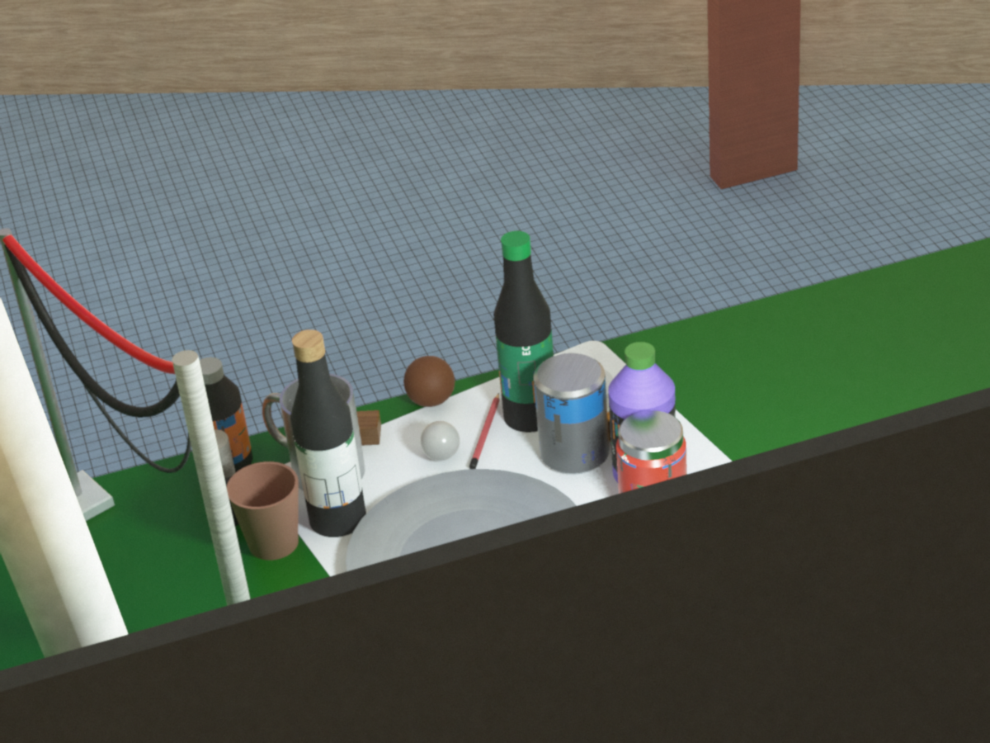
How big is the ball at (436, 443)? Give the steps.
Actual size ≈ 4.1 cm
Edges: (426, 454), (453, 427)
Size in the image = √((453 − 426)² + (454 − 427)²) = 38 px
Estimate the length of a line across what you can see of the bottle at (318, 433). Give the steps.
Actual size ≈ 5.9 cm
Edges: (293, 438), (352, 428)
Size in the image = √((352 − 293)² + (438 − 428)²) = 60 px
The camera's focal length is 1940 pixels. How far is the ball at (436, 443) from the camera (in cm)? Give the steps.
Depth = focal length × actual size / size in the image = 1940 × 4.1 / 38 = 209.3 cm
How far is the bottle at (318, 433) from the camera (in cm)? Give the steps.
Depth = focal length × actual size / size in the image = 1940 × 5.9 / 60 = 190.8 cm
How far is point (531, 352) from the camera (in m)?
2.04
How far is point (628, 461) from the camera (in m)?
1.90
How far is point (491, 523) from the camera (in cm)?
198.0
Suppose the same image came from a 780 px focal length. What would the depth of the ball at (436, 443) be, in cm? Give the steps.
Depth = focal length × actual size / size in the image = 780 × 4.1 / 38 = 84.2 cm
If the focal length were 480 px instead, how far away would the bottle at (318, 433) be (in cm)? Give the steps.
Depth = focal length × actual size / size in the image = 480 × 5.9 / 60 = 47.2 cm
